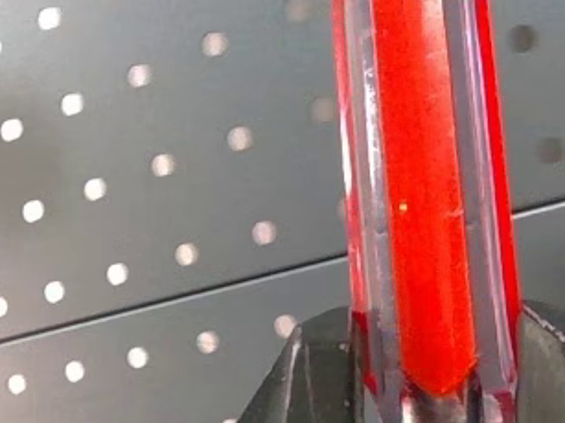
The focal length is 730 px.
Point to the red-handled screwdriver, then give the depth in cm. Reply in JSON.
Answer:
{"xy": [427, 192], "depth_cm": 9.9}

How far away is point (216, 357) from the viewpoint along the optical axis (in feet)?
0.661

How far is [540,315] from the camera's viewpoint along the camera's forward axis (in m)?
0.091

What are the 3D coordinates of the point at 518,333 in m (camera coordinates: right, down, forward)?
(0.031, 0.016, 0.094)

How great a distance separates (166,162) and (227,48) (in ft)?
0.118

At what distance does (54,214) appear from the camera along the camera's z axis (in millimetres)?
221

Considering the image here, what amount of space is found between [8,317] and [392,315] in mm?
165

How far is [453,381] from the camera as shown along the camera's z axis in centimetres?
9.4

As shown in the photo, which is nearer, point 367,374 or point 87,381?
point 367,374

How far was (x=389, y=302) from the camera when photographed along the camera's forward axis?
9.9 centimetres

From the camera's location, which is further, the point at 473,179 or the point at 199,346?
the point at 199,346

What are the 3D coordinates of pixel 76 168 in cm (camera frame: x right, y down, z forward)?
(-5.8, -1.2, 21.6)

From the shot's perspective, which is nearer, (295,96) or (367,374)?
(367,374)

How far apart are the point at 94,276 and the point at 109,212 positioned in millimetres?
20

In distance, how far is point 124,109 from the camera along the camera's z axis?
0.683 feet

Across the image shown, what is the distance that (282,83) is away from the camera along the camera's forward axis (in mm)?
188

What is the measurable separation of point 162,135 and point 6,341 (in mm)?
85

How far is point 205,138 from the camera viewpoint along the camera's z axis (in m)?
0.199
